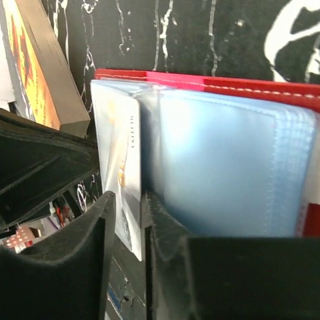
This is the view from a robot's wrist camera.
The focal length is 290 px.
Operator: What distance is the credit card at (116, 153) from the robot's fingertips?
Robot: That's about 23 millimetres.
